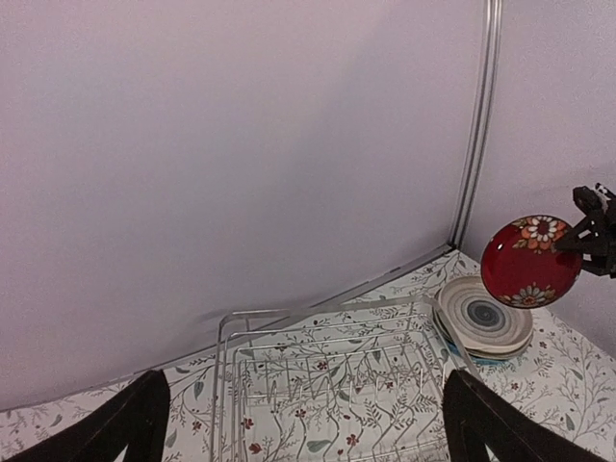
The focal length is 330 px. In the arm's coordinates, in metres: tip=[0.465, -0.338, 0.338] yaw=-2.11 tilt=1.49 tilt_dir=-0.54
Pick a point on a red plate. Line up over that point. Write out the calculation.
Red plate: at (525, 273)
Spot straight below the gripper: below the image
Error right in the image ≈ 0.313 m
Error up in the image ≈ 0.254 m
Image right, in the arm's axes = (cos(yaw), sin(yaw)) = (cos(-2.11), sin(-2.11)) = (-0.513, -0.858)
Image up, in the arm's axes = (-sin(yaw), cos(yaw)) = (0.858, -0.513)
Move = error right × image right + error up × image up = 0.313 × (-0.513, -0.858) + 0.254 × (0.858, -0.513) = (0.057, -0.399) m
New position = tip + move = (0.465, -0.338) + (0.057, -0.399) = (0.522, -0.737) m
Distance to move = √(0.057² + (-0.399)²) = 0.403 m
Already lined up (within 0.02 m)? 0.403 ≥ 0.02, so no
